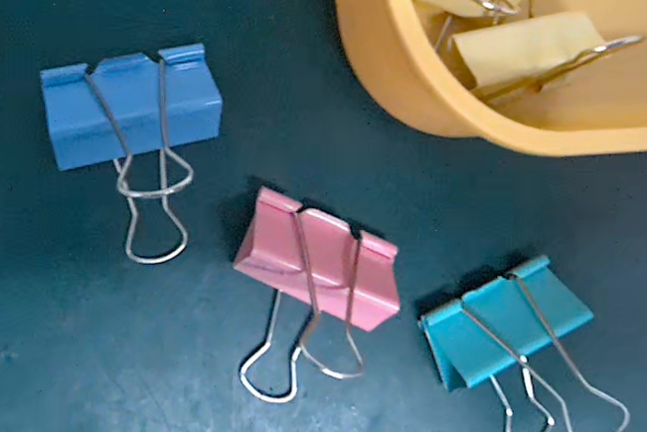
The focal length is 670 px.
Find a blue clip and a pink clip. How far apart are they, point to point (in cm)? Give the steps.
Blue clip: at (122, 80), depth ≈ 20.4 cm
Pink clip: at (268, 258), depth ≈ 20.4 cm
Difference in the image plane ≈ 6.8 cm
Depth difference = 20.4 - 20.4 = 0.0 cm
Distance = √(difference in the image plane² + depth difference²) = √(6.8² + 0.0²) = 6.8 cm
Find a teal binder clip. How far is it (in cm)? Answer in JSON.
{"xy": [513, 316], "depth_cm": 23.0}
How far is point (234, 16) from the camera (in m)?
0.220
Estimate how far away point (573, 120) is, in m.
0.241
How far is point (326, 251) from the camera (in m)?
0.214
